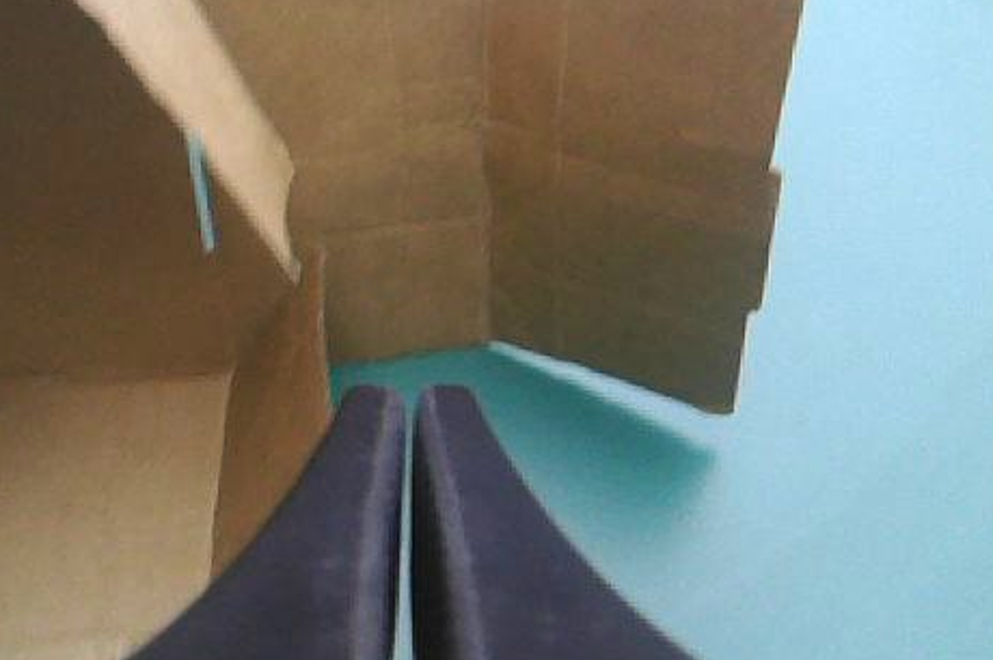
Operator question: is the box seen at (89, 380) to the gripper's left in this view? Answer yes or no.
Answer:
yes
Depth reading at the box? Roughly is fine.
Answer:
That's 42 cm.
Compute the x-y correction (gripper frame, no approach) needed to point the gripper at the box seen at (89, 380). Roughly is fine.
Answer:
Move 12 cm left and 15 cm down.
